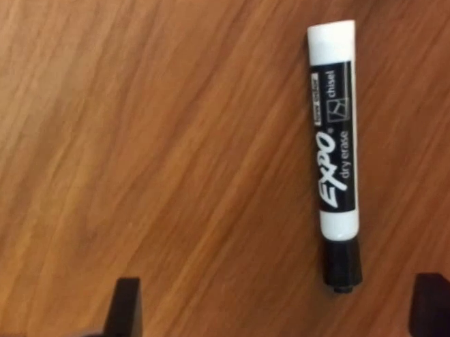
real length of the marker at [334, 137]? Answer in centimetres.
Roughly 12.0 cm
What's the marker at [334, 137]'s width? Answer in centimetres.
Roughly 1.8 cm
